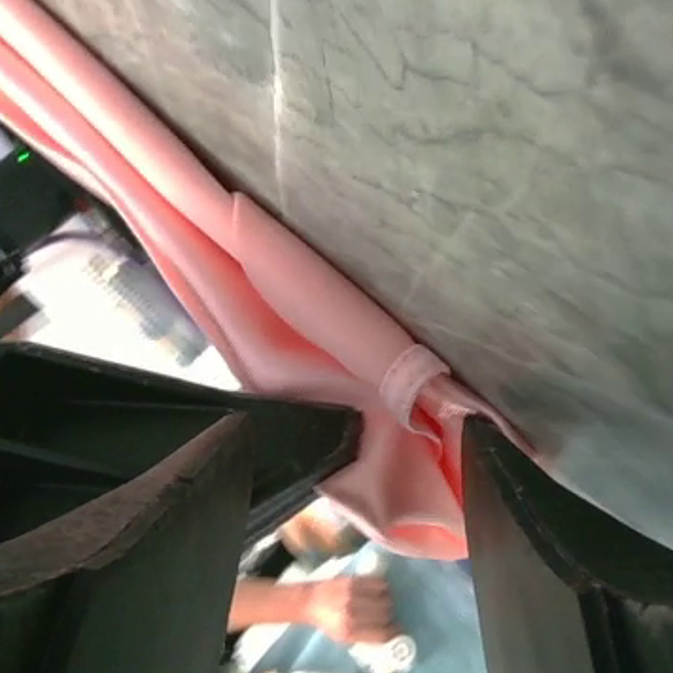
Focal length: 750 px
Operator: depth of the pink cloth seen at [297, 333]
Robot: 16.9 centimeters
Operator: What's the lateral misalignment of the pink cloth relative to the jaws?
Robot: Left: 1.4 centimeters
